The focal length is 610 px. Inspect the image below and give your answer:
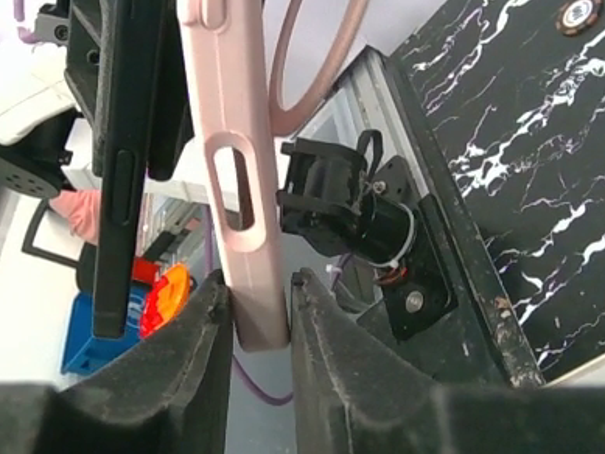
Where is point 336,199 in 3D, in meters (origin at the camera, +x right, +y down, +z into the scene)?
(0.028, -0.023, 0.512)

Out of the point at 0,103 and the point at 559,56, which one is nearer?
the point at 0,103

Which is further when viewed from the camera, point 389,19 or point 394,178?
point 389,19

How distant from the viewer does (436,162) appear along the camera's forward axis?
60.7 cm

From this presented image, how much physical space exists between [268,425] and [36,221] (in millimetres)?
1539

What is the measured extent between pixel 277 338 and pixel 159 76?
71 mm

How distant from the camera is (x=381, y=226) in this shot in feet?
1.84

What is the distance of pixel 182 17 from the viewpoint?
0.10 m

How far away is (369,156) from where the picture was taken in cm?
69.4

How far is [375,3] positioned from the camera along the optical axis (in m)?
0.74

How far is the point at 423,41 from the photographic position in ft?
2.29

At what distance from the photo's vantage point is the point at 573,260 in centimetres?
44.5

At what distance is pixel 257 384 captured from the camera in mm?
716

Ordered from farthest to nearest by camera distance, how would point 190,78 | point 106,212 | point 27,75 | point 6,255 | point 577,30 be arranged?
point 6,255 > point 577,30 > point 27,75 > point 106,212 > point 190,78

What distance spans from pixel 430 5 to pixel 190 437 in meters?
0.73

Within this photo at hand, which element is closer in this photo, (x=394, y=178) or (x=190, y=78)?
(x=190, y=78)

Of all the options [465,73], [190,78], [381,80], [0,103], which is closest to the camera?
[190,78]

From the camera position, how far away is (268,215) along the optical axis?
121 mm

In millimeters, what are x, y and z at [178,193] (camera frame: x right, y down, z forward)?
(-110, -30, 534)

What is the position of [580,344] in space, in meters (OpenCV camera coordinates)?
(0.185, 0.078, 0.418)

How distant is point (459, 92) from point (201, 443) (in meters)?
0.58

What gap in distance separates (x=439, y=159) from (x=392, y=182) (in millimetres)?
62

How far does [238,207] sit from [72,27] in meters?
0.12
